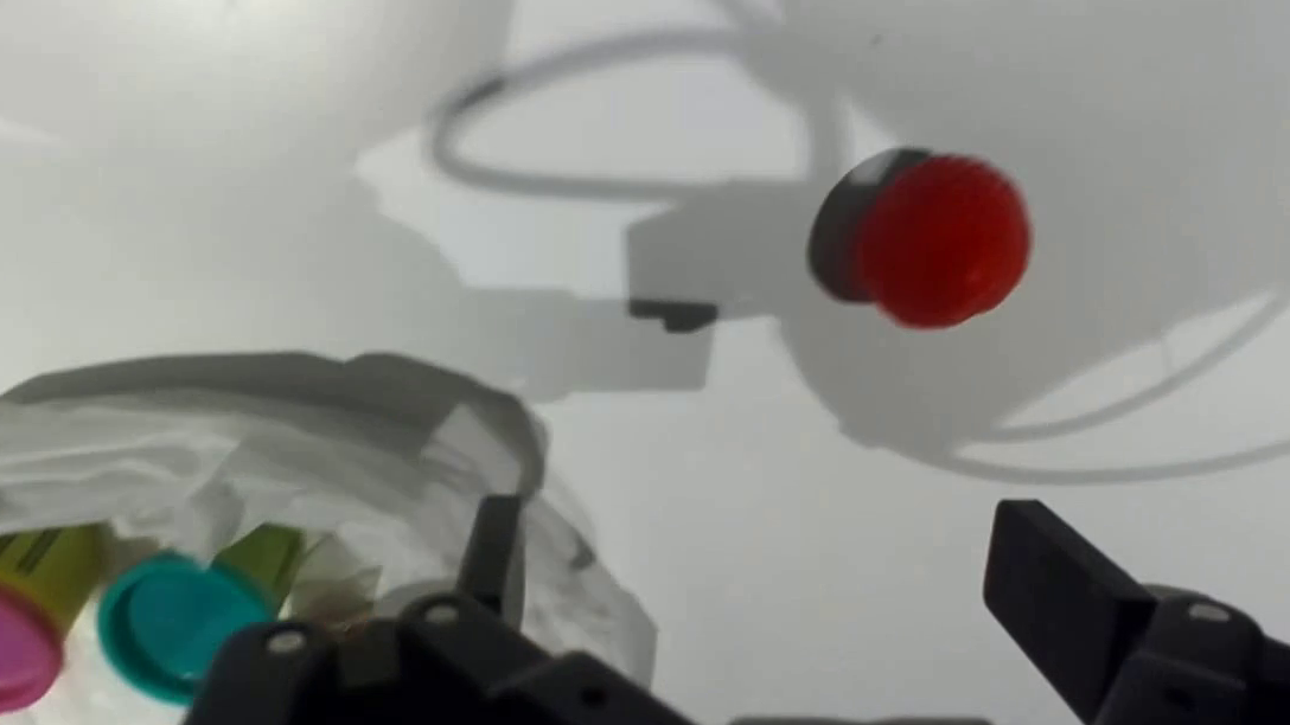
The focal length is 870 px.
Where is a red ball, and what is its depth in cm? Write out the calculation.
Position in the image: (946, 239)
Edges: (880, 308), (1010, 179)
Apparent span = √((1010 − 880)² + (308 − 179)²) = 183 px
Actual span ≈ 4.7 cm
Depth = focal length × actual span ÷ apparent span = 870 × 4.7 ÷ 183 = 22.3 cm
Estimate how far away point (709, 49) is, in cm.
23.3
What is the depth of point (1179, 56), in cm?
23.9
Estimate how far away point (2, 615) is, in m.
0.25
